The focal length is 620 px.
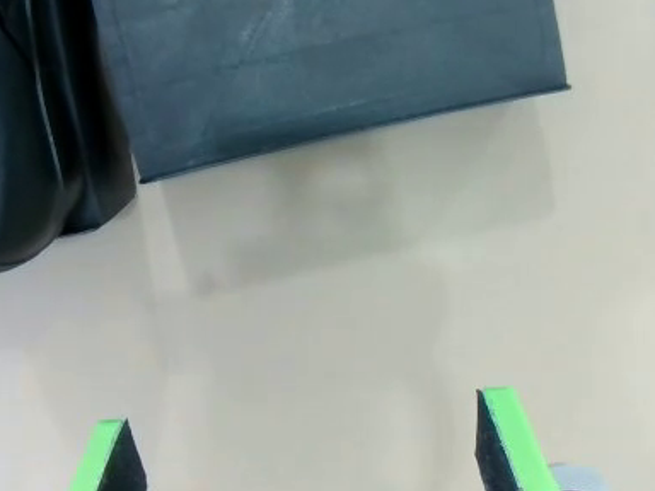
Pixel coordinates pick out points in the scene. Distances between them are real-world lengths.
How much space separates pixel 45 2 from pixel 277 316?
8.18 inches

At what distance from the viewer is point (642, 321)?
1.159 ft

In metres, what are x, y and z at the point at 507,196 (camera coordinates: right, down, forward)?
(0.104, -0.028, 0.347)

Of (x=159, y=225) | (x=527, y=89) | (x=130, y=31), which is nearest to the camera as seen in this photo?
(x=130, y=31)

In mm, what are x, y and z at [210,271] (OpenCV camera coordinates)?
(-66, 15, 347)

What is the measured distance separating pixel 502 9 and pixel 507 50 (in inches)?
0.78

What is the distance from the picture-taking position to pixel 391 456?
35.5 centimetres

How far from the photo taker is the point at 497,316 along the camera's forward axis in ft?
1.153

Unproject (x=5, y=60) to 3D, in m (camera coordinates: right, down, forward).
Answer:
(-0.119, -0.069, 0.202)

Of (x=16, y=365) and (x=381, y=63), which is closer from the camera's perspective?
(x=381, y=63)

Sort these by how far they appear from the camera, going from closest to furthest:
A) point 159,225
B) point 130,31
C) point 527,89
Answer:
point 130,31 → point 527,89 → point 159,225

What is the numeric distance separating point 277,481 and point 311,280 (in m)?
0.125

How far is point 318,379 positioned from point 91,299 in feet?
0.465

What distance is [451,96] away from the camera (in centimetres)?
28.1

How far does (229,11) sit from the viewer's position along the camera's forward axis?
26.3 centimetres

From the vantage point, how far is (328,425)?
35.3 centimetres

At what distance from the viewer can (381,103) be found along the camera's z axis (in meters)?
0.279

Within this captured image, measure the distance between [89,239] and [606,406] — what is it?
33.3 cm

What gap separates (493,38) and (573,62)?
0.325 feet

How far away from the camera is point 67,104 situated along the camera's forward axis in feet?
0.805

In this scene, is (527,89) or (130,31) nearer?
(130,31)

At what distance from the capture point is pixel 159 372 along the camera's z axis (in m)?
0.350
